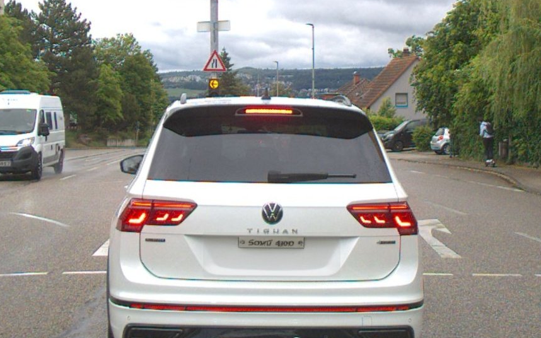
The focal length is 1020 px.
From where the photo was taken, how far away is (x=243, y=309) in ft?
17.2

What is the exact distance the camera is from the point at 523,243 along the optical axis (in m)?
13.7

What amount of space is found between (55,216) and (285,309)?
41.0ft

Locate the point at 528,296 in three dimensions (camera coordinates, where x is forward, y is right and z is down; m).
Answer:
(9.44, 2.36, 1.11)

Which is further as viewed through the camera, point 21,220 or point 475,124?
point 475,124

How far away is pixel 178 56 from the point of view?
34801 mm

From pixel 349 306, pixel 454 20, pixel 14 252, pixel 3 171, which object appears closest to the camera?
pixel 349 306

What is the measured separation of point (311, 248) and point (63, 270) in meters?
6.08

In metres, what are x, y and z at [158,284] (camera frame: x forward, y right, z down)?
(5.24, -0.57, 0.56)

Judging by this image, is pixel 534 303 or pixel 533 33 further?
pixel 533 33

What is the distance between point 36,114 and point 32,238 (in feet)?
63.0

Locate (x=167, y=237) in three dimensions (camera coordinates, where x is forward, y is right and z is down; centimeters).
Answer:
(529, -53, 34)

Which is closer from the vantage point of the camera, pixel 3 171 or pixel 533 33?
pixel 3 171

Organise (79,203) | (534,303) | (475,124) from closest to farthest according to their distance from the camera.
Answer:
(534,303)
(79,203)
(475,124)

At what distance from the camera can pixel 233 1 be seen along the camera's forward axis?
115 ft

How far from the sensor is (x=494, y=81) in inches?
1342

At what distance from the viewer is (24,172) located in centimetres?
2979

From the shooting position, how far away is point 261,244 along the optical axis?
210 inches

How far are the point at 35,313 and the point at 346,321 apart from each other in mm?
3878

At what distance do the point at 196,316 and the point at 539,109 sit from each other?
28835 mm

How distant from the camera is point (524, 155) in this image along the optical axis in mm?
39434

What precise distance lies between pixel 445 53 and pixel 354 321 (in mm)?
43639

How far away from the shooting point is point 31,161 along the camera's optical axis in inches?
1161
